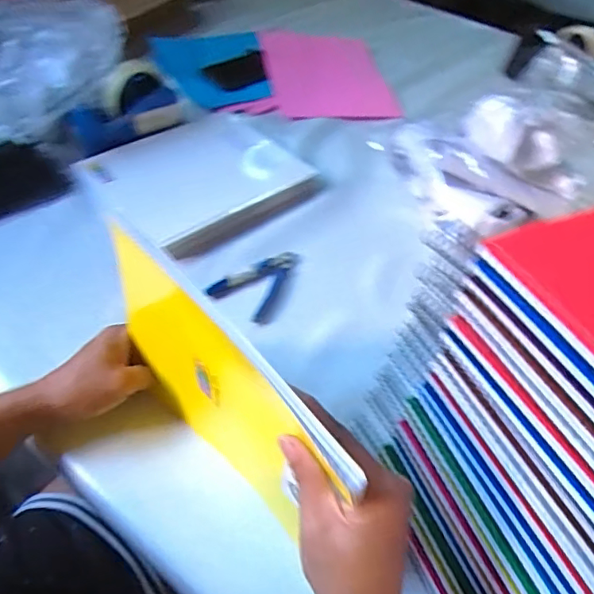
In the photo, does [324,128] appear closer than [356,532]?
No

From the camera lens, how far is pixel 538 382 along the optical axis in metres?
0.278

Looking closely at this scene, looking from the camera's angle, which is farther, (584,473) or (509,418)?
(509,418)

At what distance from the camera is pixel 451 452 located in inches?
14.63

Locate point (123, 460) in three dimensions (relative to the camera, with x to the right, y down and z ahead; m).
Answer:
(-0.149, 0.141, 0.451)

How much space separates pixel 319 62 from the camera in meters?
1.006

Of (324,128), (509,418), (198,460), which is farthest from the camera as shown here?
(324,128)

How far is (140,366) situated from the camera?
0.464 metres

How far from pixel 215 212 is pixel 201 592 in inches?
16.12

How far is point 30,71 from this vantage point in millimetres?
638

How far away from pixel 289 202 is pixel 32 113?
349mm

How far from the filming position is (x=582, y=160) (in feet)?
2.303

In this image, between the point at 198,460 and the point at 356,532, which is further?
the point at 198,460

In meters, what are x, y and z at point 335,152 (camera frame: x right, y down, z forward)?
(0.058, -0.217, 0.789)

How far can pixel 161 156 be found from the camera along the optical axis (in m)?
0.702

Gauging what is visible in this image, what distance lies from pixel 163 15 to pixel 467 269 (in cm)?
99.3

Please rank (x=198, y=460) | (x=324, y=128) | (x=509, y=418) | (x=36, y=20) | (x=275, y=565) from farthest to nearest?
(x=324, y=128) → (x=36, y=20) → (x=198, y=460) → (x=275, y=565) → (x=509, y=418)

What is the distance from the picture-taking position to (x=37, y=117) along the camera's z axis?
64.9 centimetres

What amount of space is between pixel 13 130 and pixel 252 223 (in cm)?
32.3

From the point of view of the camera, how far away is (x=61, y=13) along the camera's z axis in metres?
0.684

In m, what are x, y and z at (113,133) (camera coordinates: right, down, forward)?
(-0.248, -0.221, 0.707)

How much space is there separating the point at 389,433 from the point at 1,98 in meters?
0.617

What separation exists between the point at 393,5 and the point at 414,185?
0.751m
